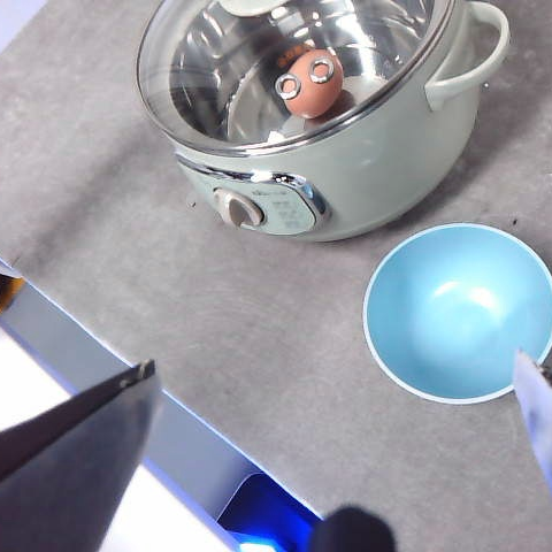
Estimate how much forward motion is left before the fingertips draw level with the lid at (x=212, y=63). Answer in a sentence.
The along-axis distance from the fingertips to the lid at (x=212, y=63) works out to 33.4 cm.

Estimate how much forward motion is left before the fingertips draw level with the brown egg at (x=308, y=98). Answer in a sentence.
The along-axis distance from the fingertips to the brown egg at (x=308, y=98) works out to 32.3 cm.

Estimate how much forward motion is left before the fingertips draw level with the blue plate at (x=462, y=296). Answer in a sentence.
The along-axis distance from the fingertips to the blue plate at (x=462, y=296) works out to 22.9 cm.

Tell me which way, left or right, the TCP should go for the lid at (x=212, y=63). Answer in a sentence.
Aligning the TCP with the lid at (x=212, y=63) requires a shift to the left.

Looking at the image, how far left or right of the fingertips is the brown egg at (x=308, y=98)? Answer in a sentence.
The horizontal offset in the image from the tool tip to the brown egg at (x=308, y=98) is 2.6 cm to the left.

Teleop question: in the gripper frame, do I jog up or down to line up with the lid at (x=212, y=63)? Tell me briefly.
Move the gripper up.

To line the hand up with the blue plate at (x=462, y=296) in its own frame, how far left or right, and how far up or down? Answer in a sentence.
The gripper should go 8.8 cm to the right and 7.8 cm down.

